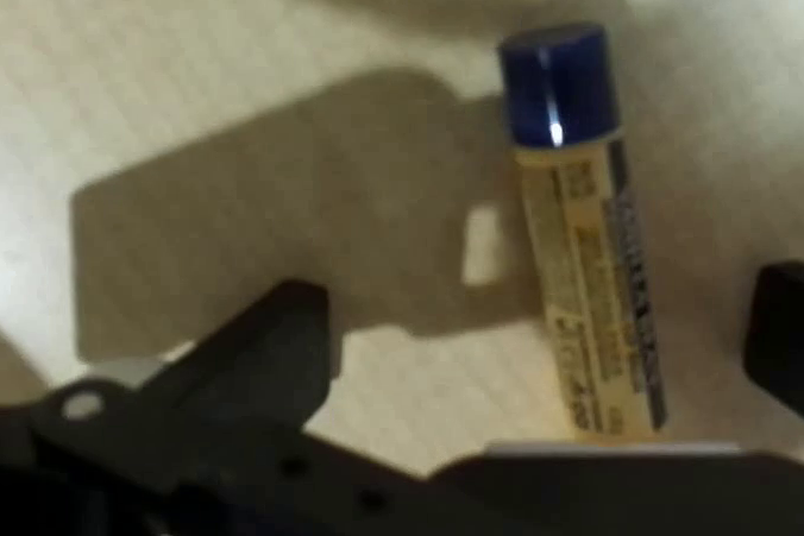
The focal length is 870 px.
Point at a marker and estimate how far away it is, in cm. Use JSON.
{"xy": [588, 278], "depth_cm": 12.7}
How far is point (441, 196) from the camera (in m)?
0.137
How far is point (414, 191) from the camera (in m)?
0.137
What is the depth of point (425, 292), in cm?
14.1
